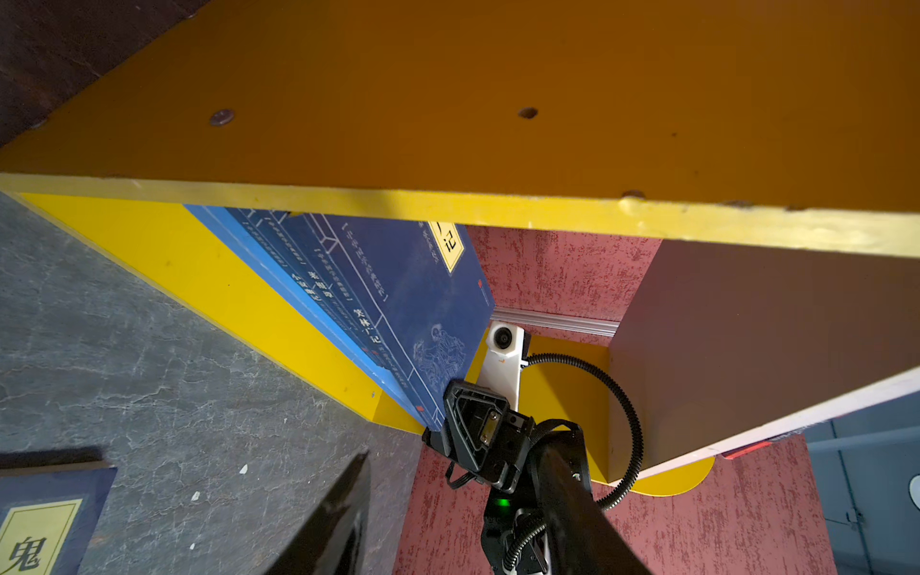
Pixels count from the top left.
Question: Is it accurate to tell a viewer of this photo that the book at column 72, row 488 sits on the left side of the yellow label at column 448, row 254?
(A) yes
(B) no
Answer: (A)

Question: Dragging the book at column 72, row 488 to the left in the image: away from the centre or toward the centre?
(A) toward the centre
(B) away from the centre
Answer: (B)

Question: In pixel coordinates with the origin at the top-left and y increasing downward, which has the smaller y value: the yellow label at column 448, row 254 or the book at column 72, row 488?
(A) the yellow label
(B) the book
Answer: (A)

